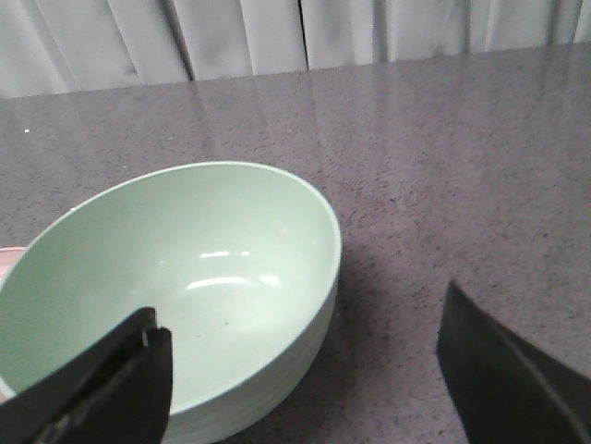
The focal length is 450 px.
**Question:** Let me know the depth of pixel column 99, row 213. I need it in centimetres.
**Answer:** 32.3 centimetres

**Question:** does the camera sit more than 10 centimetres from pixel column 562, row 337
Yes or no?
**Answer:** Yes

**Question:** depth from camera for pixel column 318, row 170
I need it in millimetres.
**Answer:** 489 millimetres

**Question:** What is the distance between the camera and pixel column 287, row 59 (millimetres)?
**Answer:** 711 millimetres

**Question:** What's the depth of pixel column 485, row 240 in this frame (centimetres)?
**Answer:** 37.0 centimetres

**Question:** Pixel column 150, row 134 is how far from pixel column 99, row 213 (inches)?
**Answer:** 12.6 inches

